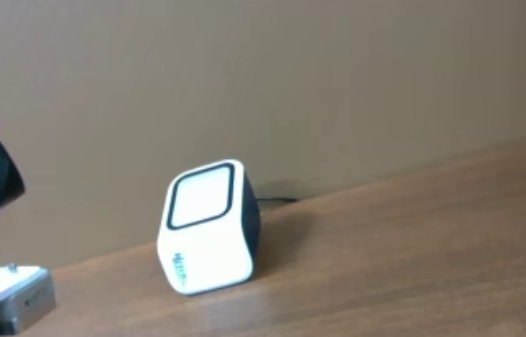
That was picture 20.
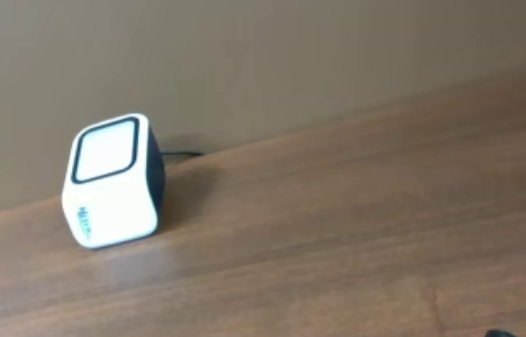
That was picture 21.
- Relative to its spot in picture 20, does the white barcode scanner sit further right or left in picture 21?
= left
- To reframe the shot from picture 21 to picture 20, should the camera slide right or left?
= left
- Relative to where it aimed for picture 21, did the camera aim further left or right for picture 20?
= left
